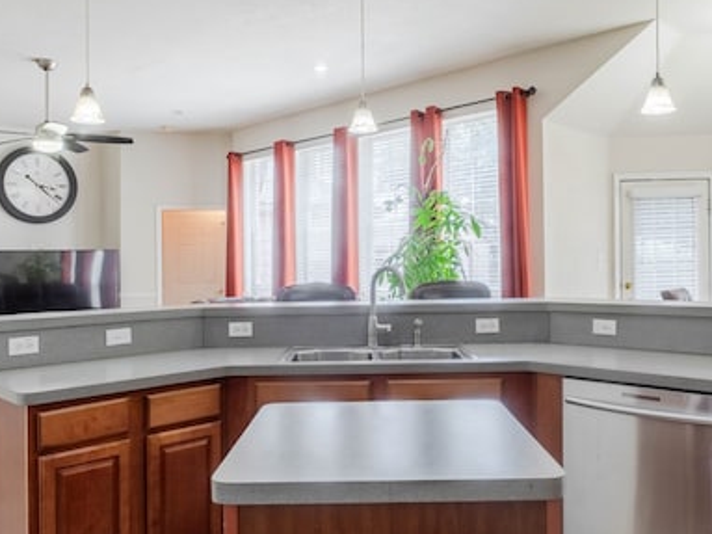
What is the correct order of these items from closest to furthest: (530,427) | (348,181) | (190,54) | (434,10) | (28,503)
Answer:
(28,503) < (530,427) < (434,10) < (190,54) < (348,181)

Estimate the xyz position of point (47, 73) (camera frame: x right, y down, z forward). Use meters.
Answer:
(-2.74, -1.72, 5.66)

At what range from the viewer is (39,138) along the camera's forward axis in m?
4.65

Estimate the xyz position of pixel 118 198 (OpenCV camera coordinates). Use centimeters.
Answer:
(-299, -87, 803)

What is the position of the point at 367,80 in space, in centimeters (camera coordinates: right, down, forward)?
(11, -176, 602)

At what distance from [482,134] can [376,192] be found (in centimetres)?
132

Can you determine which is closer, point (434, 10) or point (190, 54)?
point (434, 10)

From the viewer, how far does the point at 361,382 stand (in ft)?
8.94

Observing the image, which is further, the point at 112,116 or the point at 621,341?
the point at 112,116

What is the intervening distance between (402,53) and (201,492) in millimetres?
3879

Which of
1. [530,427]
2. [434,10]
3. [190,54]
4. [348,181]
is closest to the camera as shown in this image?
[530,427]

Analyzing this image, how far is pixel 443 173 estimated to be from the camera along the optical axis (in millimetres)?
5923

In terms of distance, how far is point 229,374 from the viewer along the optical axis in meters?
2.70

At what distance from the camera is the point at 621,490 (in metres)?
2.42

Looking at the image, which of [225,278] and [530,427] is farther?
[225,278]

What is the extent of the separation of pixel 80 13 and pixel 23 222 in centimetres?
421

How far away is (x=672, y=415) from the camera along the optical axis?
229 cm

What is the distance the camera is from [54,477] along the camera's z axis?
2237 mm

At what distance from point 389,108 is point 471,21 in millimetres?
1871

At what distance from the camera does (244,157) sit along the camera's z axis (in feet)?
26.4

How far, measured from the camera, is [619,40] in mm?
4715

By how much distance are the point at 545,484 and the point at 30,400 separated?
1.75 meters

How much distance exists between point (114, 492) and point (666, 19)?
462 centimetres
